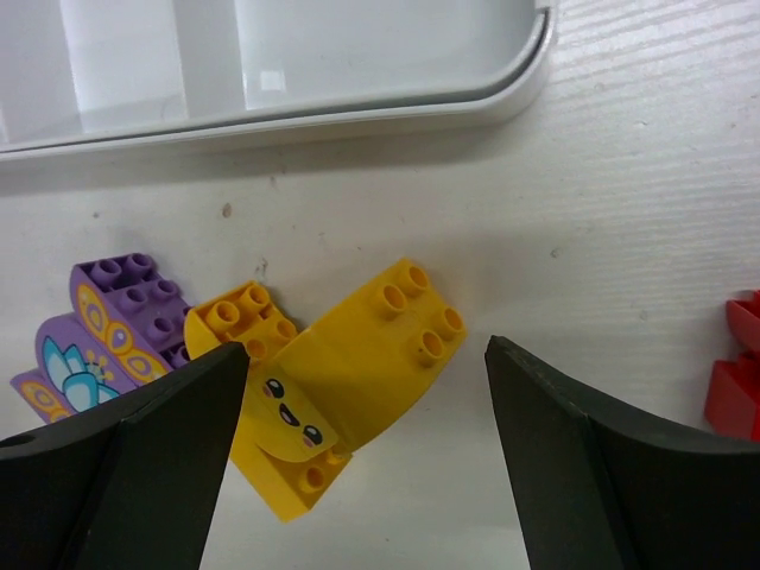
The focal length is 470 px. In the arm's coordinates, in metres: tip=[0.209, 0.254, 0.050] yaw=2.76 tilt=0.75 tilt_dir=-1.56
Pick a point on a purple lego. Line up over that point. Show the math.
Purple lego: at (133, 309)
Spot straight below the gripper: (365, 348)
Error right in the image: about -0.096 m
Error up in the image: about 0.006 m
Image right, in the arm's axes = (cos(yaw), sin(yaw)) = (cos(2.76), sin(2.76)) = (-0.928, 0.372)
Image up, in the arm's axes = (-sin(yaw), cos(yaw)) = (-0.372, -0.928)
Move = error right * image right + error up * image up = -0.096 * (-0.928, 0.372) + 0.006 * (-0.372, -0.928) = (0.087, -0.041) m
Goal = tip + move = (0.209, 0.254) + (0.087, -0.041) = (0.296, 0.213) m
Length of the move = sqrt(0.087^2 + (-0.041)^2) = 0.096 m
Lined up before moving (within 0.02 m)? 0.096 >= 0.02, so no
